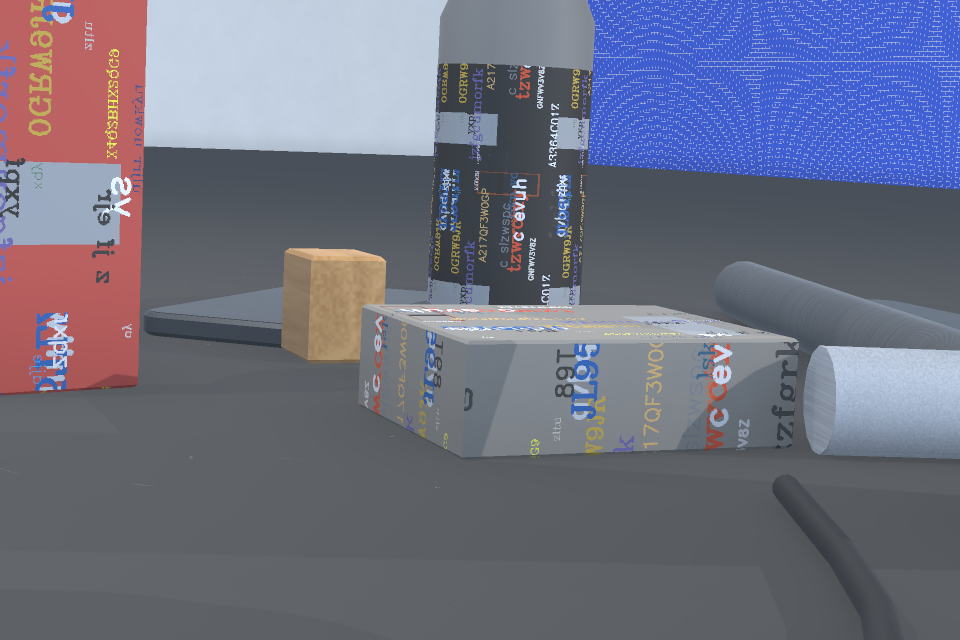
Question: How far does the camera sit from the block near (328,302)? [inches]
Answer: about 20.5 in

Question: distance camera the spot at (43,80)
[inches]
Answer: about 17.1 in

Question: Tell me how far into the scene the box near (575,379) sits, measured from the camera. [inches]
Answer: about 15.3 in

Question: How far does the camera sit from the spot at (327,260)? [inches]
Answer: about 20.4 in

Question: What depth does the camera see the spot at (116,379) at? [inches]
Answer: about 18.0 in

Question: Which of the spot at (177,629) or the spot at (824,406) is the shorter distance from the camera?
Answer: the spot at (177,629)

